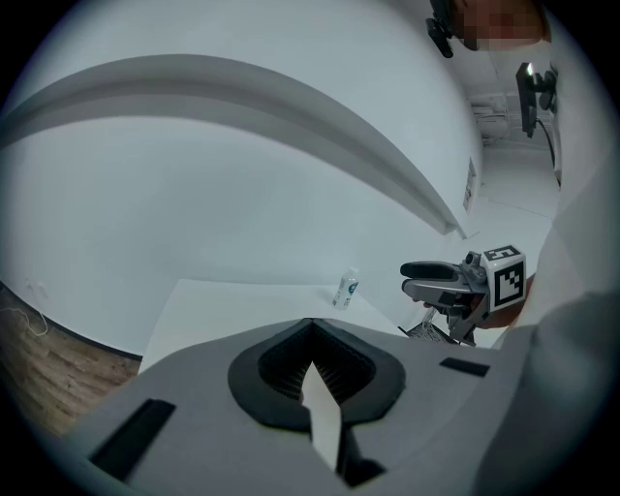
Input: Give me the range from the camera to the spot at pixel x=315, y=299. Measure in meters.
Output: around 0.611 m
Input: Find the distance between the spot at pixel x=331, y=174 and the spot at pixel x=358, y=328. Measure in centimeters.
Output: around 64.7 cm
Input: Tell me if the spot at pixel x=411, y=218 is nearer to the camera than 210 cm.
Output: yes
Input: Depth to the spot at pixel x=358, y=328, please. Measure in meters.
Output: around 0.087 m
